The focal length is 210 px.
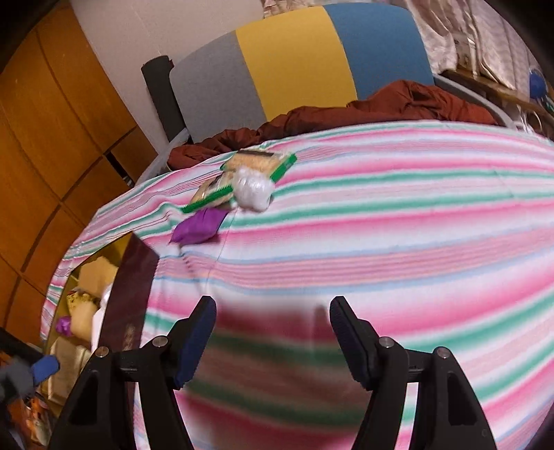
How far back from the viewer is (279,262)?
0.18 meters

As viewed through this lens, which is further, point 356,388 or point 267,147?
point 267,147

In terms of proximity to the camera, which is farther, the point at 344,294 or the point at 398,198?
the point at 398,198

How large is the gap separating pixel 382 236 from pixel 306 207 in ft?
0.27

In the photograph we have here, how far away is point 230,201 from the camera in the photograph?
0.875 feet

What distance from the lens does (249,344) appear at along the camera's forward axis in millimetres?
145

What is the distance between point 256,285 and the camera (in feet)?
0.58

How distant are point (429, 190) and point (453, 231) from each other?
5.7 cm

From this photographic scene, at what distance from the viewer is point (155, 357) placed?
0.06 meters

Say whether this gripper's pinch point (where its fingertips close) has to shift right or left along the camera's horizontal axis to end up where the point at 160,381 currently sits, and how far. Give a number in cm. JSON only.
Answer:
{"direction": "left", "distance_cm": 3.8}

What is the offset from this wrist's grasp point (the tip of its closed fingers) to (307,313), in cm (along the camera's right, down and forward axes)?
(2.5, 1.6, 1.8)

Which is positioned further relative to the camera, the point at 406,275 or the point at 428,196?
the point at 428,196

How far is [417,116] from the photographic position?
0.29m

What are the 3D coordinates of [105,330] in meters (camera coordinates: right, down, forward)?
(-0.159, 0.086, 0.142)

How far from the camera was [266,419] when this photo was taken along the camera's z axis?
0.345 feet

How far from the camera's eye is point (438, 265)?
0.423 feet

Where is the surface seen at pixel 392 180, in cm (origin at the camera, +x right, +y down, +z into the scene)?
(13.3, -6.6, 19.9)

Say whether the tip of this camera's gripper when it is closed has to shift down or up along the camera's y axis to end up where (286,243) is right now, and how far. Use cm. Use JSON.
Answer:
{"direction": "up", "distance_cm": 3.4}

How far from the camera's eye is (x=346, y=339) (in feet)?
0.27

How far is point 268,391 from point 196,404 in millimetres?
63

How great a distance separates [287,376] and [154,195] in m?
0.41

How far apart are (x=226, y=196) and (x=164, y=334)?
0.520 ft

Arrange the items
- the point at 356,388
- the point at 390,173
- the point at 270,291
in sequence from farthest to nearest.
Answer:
the point at 390,173 > the point at 270,291 > the point at 356,388

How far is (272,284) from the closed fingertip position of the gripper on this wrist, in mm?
43

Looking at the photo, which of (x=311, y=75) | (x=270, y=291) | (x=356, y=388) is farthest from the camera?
(x=311, y=75)

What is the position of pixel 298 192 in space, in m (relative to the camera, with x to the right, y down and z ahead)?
(0.030, -0.054, 0.234)

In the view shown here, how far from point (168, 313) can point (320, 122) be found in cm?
36.6
